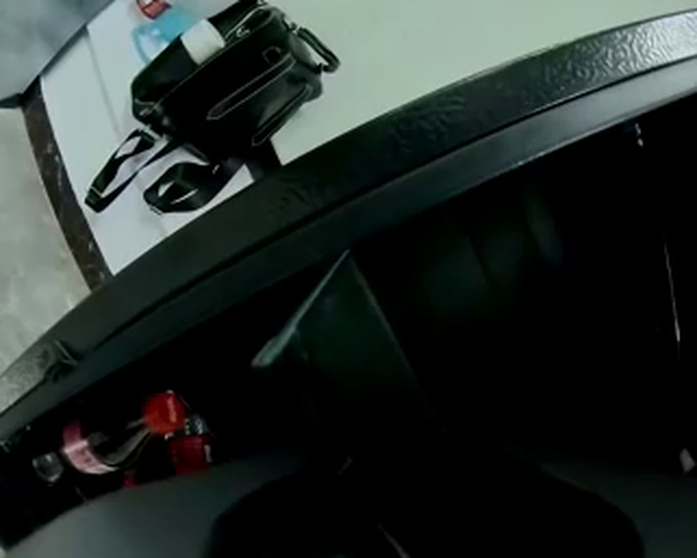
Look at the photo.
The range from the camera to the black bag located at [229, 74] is 504 mm.
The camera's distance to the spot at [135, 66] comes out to 579 mm.
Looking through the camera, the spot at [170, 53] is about 476 mm away.
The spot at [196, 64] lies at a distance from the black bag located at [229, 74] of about 60 mm.
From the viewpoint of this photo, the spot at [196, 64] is 485 mm away.
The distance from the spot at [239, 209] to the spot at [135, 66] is 758 mm.
